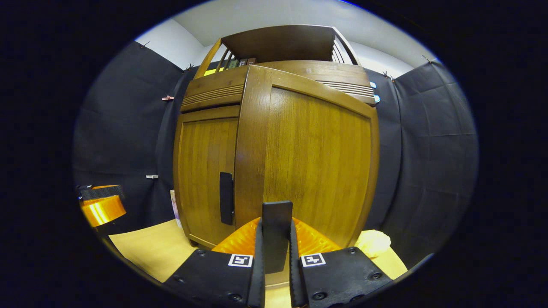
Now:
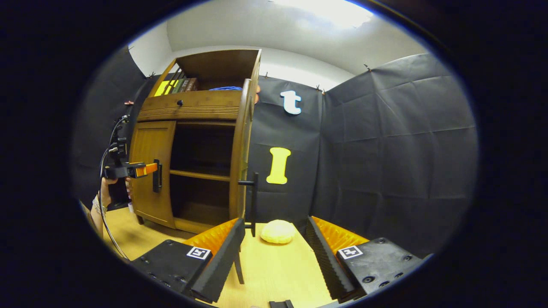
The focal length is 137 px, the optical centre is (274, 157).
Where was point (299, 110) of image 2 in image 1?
[378, 98]
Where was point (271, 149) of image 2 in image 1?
hidden
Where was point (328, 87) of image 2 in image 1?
[395, 74]
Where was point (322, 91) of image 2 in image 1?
[391, 78]
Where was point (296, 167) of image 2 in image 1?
[382, 165]
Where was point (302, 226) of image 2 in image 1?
hidden
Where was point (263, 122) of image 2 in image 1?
hidden
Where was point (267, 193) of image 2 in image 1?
hidden
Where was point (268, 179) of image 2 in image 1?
hidden
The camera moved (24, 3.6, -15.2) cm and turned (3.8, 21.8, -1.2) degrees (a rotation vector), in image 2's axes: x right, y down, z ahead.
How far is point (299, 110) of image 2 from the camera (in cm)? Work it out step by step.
In image 1: (378, 98)
Lens distortion: too large to triangulate
Depth ≈ 115.1 cm
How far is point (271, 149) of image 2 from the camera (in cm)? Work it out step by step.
In image 1: hidden, so can't triangulate
Depth ≈ 108.7 cm
